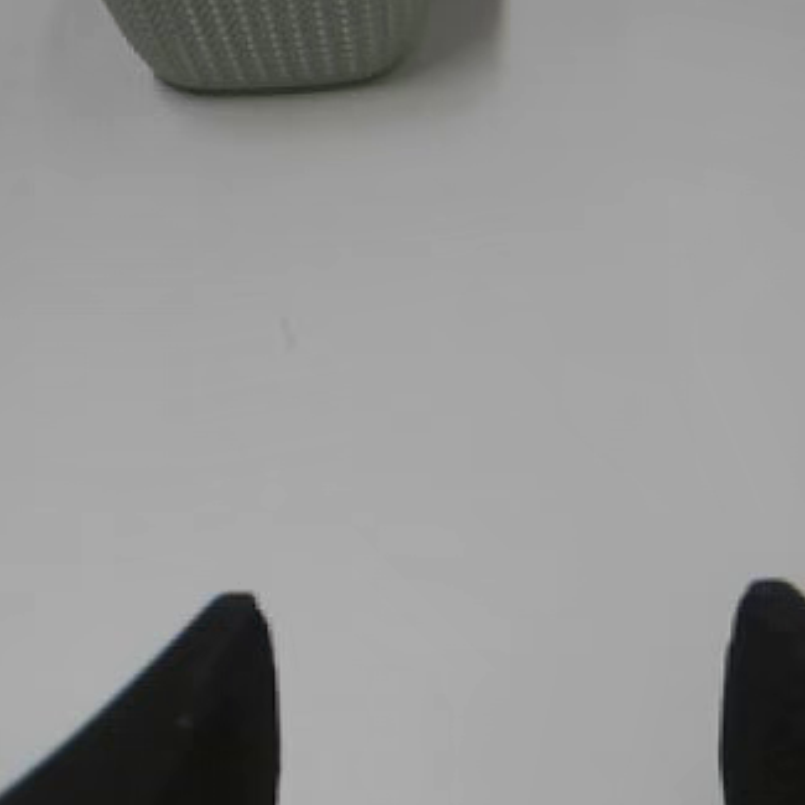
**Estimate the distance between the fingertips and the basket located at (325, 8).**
0.426m.

